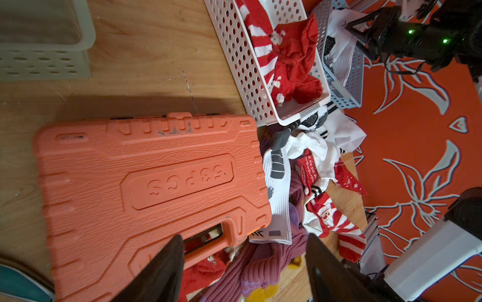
Moving the orange case located at (x=139, y=180) over to the striped Santa sock located at (x=334, y=221) requires a horizontal shift in the frame to the right.
On the horizontal axis of the image, the white sock located at (x=277, y=168) is positioned relative to the gripper on the right.
The vertical direction in the picture that takes the striped Santa sock located at (x=334, y=221) to the white sock located at (x=277, y=168) is up.
Pushing the striped Santa sock located at (x=334, y=221) to the orange case located at (x=139, y=180) moves it, in depth from the camera, closer
toward the white sock located at (x=277, y=168), the camera-relative depth direction for the orange case located at (x=139, y=180): farther
